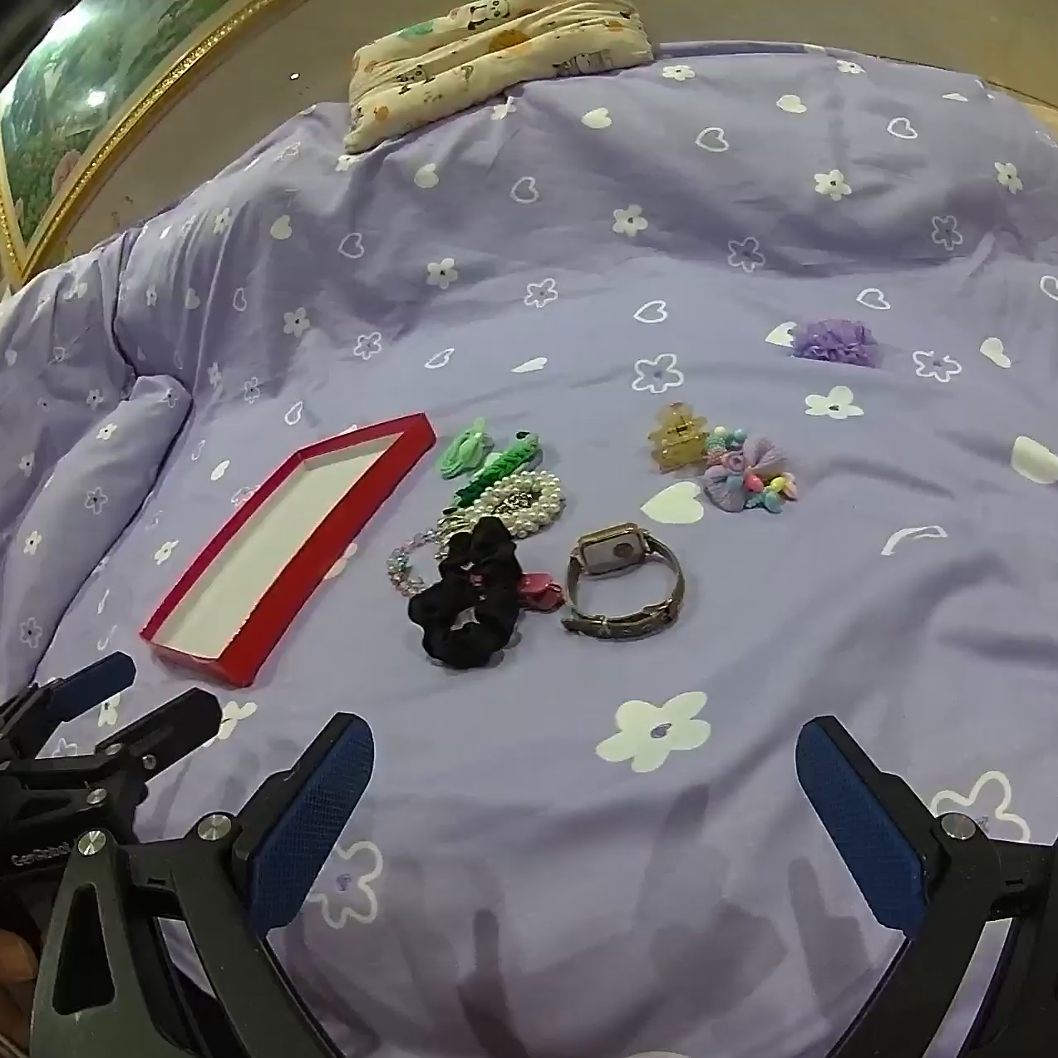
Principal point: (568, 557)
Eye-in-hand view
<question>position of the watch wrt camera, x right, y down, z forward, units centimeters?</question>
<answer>(1.7, -1.0, 26.2)</answer>
